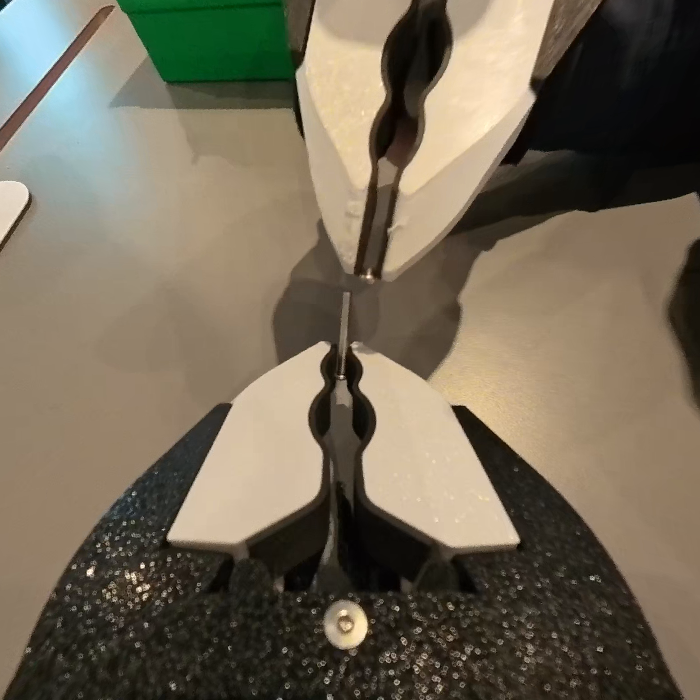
Could you estimate how far the spot at pixel (419, 447) is from the camera? -> ~8.2 cm.
Between the spot at pixel (311, 327) and the spot at pixel (304, 191), which is at greater depth? -> The spot at pixel (304, 191).
Which is at a greater distance from the camera, the spot at pixel (551, 593) or the spot at pixel (202, 438)? -> The spot at pixel (202, 438).
